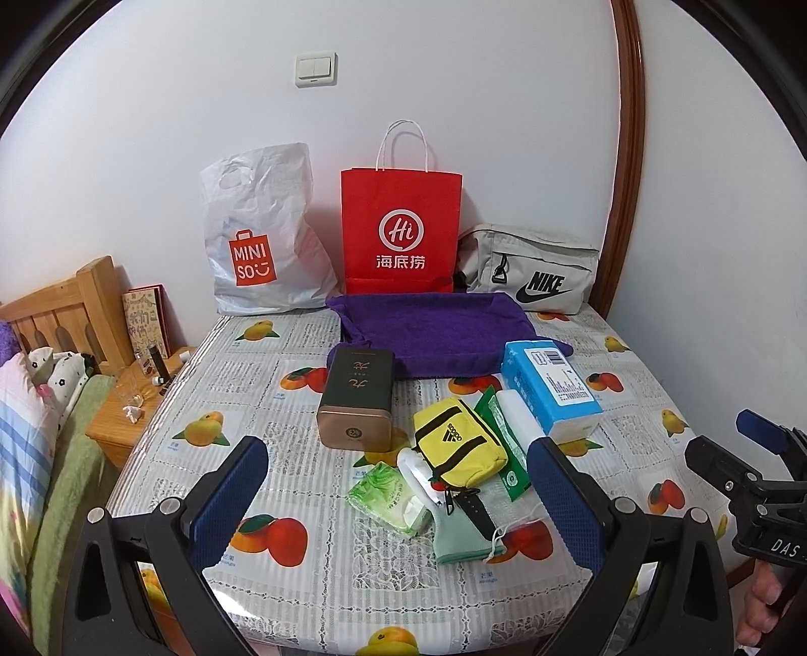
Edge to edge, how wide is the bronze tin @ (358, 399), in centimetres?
Approximately 7.7 centimetres.

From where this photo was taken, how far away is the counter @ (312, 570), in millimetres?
Looks like 225 millimetres.

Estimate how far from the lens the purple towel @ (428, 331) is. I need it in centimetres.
It's 55.8 centimetres away.

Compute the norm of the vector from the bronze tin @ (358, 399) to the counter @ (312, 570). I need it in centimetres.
Around 18.8 centimetres.

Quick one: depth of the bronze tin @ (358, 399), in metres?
Estimated at 0.331 metres.

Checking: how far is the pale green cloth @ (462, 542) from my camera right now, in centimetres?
24.8 centimetres, roughly.

